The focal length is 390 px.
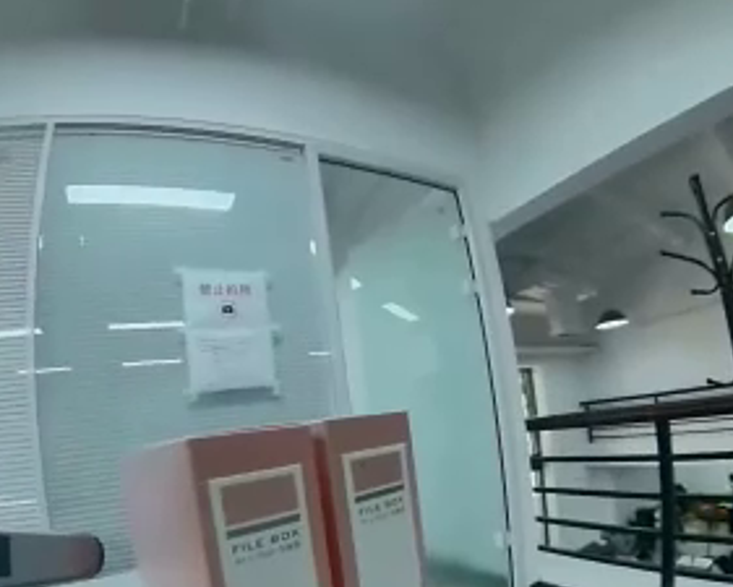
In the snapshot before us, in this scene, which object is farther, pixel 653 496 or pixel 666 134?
pixel 666 134

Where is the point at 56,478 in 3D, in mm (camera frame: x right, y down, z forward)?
(-1011, 533, 957)

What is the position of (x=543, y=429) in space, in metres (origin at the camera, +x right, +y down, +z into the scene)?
(0.999, 0.705, 2.000)

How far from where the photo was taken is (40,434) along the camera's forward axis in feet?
3.238

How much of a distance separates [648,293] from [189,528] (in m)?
3.894

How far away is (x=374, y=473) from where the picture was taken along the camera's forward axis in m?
0.184

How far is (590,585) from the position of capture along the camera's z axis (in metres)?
1.496

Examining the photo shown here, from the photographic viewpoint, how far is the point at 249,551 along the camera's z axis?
0.430 feet

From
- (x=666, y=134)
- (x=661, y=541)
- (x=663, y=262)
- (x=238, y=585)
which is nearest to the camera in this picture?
(x=238, y=585)

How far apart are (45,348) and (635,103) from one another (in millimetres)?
2615

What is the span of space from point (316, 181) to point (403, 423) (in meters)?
1.787

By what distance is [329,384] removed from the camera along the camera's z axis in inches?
61.97

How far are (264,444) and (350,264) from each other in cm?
181.0

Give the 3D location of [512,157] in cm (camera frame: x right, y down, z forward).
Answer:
(84.6, -82.1, 233.4)

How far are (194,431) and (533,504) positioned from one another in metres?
1.752

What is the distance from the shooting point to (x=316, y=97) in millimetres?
2090

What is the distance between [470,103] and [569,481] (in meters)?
2.497

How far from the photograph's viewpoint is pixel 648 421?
1544mm

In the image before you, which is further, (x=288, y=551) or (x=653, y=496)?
(x=653, y=496)

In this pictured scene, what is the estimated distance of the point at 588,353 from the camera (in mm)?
3411

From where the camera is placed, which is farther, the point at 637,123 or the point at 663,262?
the point at 663,262

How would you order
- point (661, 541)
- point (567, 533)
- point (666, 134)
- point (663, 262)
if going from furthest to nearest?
point (663, 262)
point (567, 533)
point (666, 134)
point (661, 541)

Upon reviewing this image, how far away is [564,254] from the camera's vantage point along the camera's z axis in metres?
3.303
